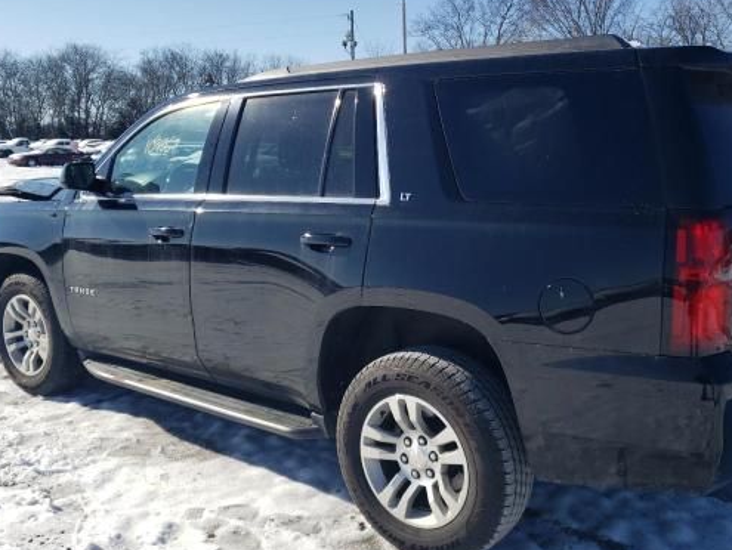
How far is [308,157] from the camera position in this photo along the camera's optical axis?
3594 millimetres

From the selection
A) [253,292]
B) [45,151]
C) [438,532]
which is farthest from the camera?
[45,151]

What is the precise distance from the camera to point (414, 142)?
125 inches

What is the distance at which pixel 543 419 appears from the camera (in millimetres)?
2785

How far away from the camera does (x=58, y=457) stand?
4160mm

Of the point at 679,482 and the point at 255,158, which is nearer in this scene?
the point at 679,482

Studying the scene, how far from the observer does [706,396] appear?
98.0 inches

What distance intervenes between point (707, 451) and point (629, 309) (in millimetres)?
522

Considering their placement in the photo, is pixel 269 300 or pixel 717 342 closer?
pixel 717 342

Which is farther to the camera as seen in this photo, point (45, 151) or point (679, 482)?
point (45, 151)

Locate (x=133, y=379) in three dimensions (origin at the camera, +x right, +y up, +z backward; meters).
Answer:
(-1.25, -0.56, -4.27)

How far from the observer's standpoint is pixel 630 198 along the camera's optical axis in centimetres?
262

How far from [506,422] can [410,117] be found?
1273 mm

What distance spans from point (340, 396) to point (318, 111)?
4.25ft

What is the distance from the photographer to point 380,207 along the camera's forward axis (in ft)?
10.5

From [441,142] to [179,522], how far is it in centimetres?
198

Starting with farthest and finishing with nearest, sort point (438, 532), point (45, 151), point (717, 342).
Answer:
point (45, 151)
point (438, 532)
point (717, 342)

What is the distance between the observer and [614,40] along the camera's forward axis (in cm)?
284

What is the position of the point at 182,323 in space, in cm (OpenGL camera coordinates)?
(-91, -24, -397)

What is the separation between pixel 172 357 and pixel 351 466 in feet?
4.29

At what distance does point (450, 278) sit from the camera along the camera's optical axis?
2.94 metres

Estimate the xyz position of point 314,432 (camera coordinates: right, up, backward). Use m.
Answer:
(-0.23, -0.69, -3.46)

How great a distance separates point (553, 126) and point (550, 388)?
0.93 meters
